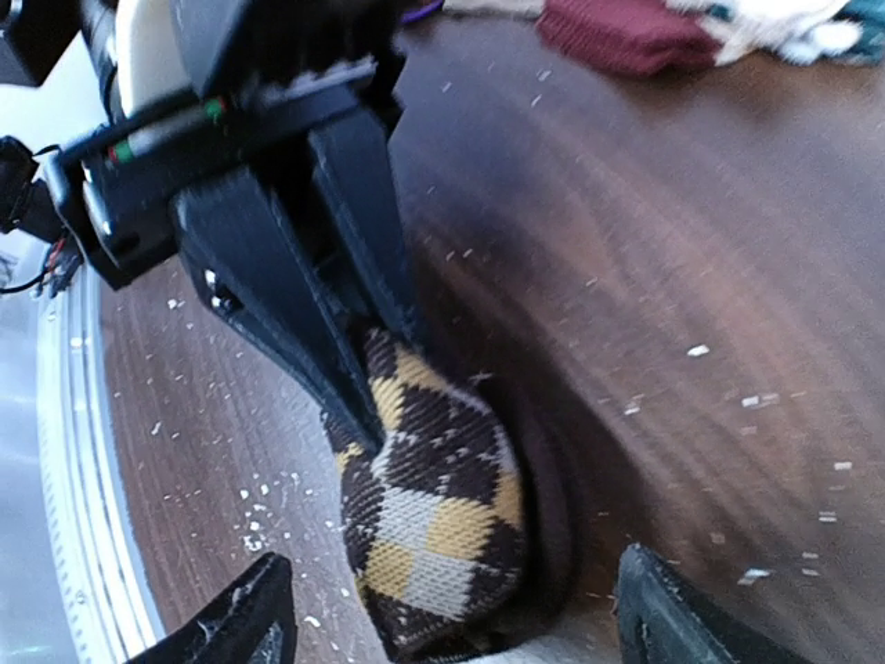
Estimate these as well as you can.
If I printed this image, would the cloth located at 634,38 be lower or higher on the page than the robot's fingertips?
higher
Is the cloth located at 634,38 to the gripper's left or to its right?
right
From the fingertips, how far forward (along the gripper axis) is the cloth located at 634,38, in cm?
10.8 cm
